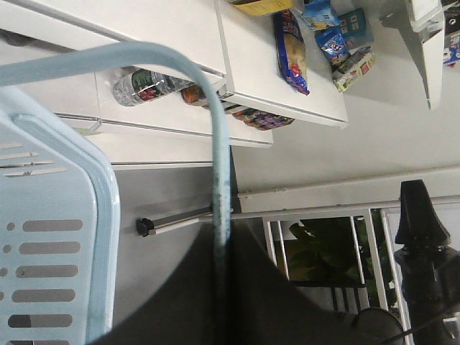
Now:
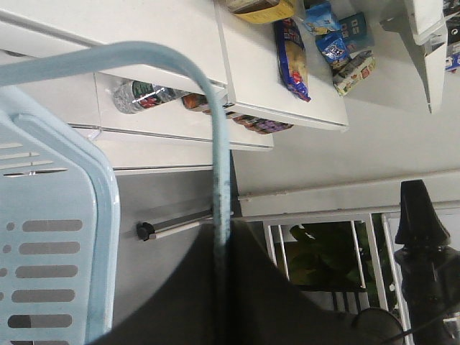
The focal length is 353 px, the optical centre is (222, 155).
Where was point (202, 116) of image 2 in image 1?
[201, 110]
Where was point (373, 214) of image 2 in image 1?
[372, 210]
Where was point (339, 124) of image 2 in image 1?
[339, 120]
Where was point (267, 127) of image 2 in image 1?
[266, 123]
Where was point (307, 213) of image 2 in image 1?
[307, 208]
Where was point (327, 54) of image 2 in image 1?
[326, 50]
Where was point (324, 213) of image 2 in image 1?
[323, 208]
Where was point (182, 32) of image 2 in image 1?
[181, 21]
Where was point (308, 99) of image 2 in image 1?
[307, 92]
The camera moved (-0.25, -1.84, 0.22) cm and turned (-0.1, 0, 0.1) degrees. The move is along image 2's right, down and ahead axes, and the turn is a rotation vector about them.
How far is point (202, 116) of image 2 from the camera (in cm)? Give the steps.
In image 1: (201, 110)
Lens distortion: small
With the camera's turn undone = (201, 110) rotated by (0.1, 0, -0.1) degrees = (201, 109)
Disparity in y = 109 - 116 = -7 px, too small to triangulate
Depth by eye ~ 105.0 cm
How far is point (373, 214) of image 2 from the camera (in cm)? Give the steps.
In image 1: (372, 210)
Lens distortion: small
With the camera's turn undone = (372, 210) rotated by (0.1, 0, -0.1) degrees = (372, 209)
Disparity in y = 209 - 214 = -5 px, too small to triangulate
Depth by eye ~ 113.9 cm
